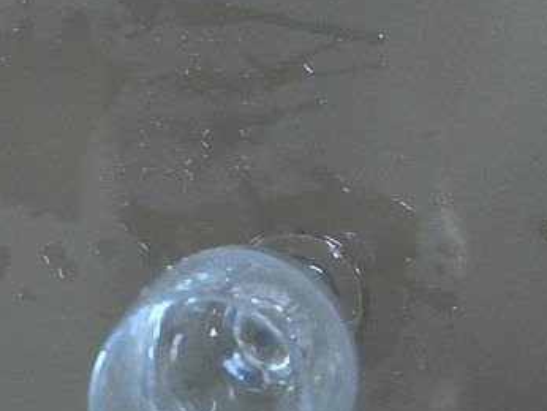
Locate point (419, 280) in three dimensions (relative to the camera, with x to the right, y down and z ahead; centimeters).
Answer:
(7.2, 3.7, 37.8)

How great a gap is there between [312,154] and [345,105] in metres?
0.031

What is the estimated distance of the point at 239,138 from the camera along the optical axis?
391 millimetres

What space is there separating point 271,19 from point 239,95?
0.044 m

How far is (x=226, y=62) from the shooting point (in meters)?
0.392

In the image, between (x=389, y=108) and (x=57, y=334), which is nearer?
(x=389, y=108)

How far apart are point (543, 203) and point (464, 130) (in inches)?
1.96

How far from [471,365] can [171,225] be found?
0.166 metres

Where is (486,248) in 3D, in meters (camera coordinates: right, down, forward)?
(0.102, 0.020, 0.373)

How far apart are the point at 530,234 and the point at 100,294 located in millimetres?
224

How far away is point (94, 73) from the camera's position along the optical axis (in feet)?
1.324

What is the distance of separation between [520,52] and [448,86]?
37 millimetres

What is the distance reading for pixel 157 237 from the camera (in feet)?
1.311

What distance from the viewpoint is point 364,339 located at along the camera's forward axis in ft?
1.258

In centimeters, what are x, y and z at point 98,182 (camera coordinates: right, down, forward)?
(-9.8, -1.3, 40.4)

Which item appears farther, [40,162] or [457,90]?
[40,162]

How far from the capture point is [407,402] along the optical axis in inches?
14.98

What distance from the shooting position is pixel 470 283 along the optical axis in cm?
37.5

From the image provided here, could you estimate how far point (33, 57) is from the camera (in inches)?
16.12

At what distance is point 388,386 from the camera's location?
1.253 ft

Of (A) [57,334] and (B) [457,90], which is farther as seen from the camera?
(A) [57,334]
